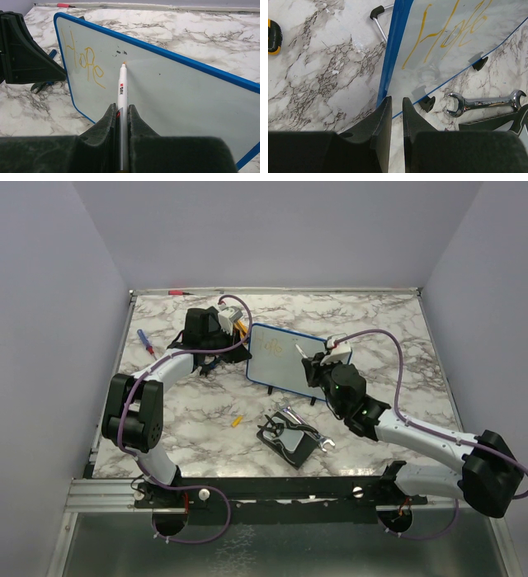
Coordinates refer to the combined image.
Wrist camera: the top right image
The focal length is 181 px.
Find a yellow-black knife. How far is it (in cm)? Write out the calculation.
Position in the image: (268, 35)
Opposite edges: (269, 19), (269, 54)
Size in pixels = 54 - 19 = 35 px
Actual size ≈ 3.9 cm
Distance = focal length * actual size / size in pixels = 181 * 3.9 / 35 = 20.2 cm
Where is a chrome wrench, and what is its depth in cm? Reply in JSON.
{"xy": [487, 102], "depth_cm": 34.0}
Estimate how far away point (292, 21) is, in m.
0.23
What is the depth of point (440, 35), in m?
0.12
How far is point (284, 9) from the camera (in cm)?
22.4
